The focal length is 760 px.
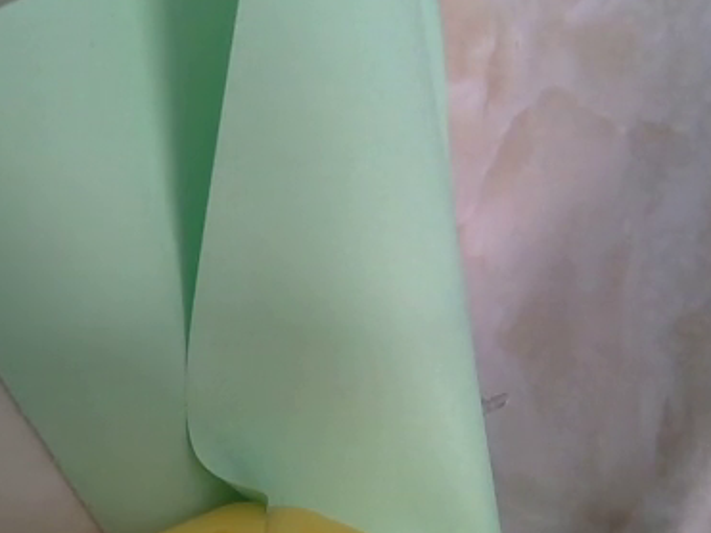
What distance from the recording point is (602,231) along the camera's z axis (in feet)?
0.49

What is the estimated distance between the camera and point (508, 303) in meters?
0.13

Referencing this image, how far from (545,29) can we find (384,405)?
69 millimetres

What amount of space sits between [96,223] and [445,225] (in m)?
0.05

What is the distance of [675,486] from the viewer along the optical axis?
0.19 metres

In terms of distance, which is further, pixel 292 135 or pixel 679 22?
pixel 679 22

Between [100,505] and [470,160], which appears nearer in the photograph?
[100,505]

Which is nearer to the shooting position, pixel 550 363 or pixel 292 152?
pixel 292 152

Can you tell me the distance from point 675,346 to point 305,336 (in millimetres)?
116

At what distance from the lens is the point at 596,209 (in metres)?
0.15

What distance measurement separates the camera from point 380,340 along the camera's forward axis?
9.6 cm

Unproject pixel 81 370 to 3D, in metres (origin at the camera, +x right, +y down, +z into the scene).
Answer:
(-0.028, 0.011, 0.075)

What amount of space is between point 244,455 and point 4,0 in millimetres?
56

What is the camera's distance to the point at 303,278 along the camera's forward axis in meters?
0.09

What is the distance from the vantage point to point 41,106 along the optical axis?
6.8 centimetres

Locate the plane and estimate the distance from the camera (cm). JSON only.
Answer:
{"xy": [311, 244], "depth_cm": 8.9}

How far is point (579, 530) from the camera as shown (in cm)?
15.6

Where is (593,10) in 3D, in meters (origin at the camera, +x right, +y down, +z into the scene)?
(0.041, -0.045, 0.137)
